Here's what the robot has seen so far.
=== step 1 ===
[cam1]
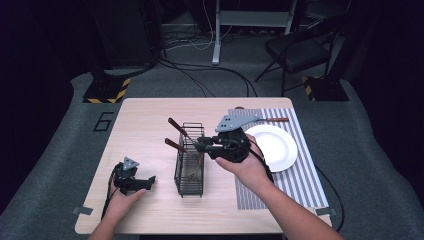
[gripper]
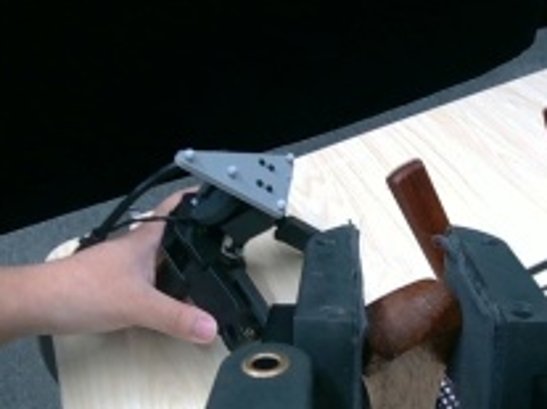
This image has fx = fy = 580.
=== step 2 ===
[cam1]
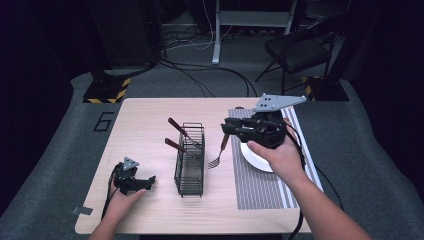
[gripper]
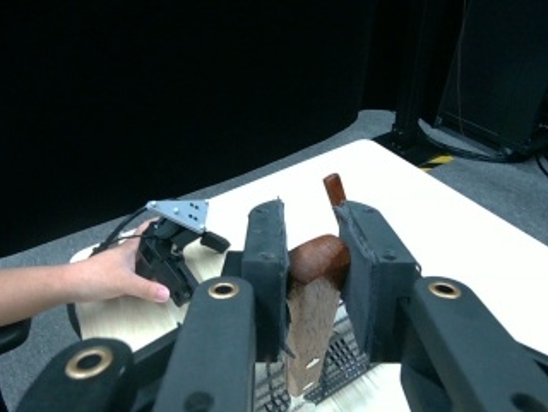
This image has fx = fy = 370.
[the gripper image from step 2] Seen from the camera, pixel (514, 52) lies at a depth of 145.6 cm.
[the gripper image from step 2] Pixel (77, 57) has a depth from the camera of 106.5 cm.
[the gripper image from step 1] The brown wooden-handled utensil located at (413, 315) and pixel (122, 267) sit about 31.7 cm from each other.
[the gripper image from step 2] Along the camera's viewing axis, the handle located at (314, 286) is 9.1 cm out.
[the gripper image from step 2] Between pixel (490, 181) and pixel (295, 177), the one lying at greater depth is pixel (490, 181).
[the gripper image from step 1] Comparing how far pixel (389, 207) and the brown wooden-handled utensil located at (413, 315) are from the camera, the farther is pixel (389, 207).
